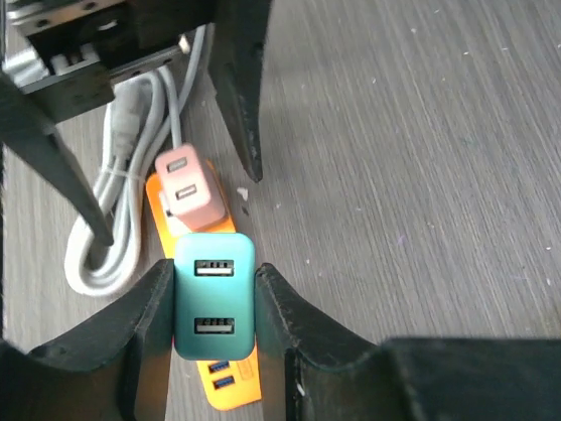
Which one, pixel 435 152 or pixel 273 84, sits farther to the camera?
pixel 273 84

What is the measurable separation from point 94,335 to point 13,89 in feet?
0.41

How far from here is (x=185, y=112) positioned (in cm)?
33.9

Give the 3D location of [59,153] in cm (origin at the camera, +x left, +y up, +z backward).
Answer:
(10.4, 2.7, -19.3)

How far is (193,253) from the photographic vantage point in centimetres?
13.2

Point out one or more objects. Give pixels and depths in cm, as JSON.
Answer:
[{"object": "pink plug", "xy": [186, 186], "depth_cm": 23.9}, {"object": "teal plug", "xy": [214, 294], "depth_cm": 13.3}]

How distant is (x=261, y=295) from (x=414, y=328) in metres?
0.20

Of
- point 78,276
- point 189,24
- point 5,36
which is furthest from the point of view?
point 5,36

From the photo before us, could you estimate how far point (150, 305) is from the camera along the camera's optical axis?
0.10 metres

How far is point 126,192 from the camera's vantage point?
0.31 meters

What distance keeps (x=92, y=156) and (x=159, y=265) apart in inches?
9.19

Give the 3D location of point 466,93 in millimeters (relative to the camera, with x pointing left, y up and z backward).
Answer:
(-132, 84, -333)

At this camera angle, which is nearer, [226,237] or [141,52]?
[226,237]

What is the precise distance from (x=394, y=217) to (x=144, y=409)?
9.85 inches

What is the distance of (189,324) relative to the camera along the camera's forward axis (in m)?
0.13

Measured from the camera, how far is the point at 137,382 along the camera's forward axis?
0.252 ft

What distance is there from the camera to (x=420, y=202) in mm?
311

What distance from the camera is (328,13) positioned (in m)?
0.36
